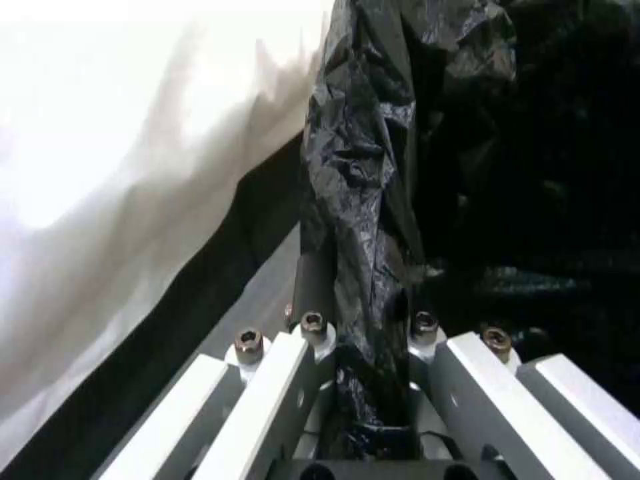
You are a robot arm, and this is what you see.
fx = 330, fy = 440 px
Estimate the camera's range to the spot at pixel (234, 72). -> 0.232 meters or so.
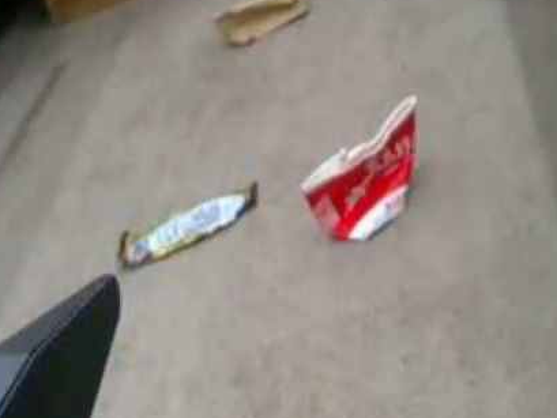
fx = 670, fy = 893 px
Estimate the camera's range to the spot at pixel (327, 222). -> 0.830 meters or so.
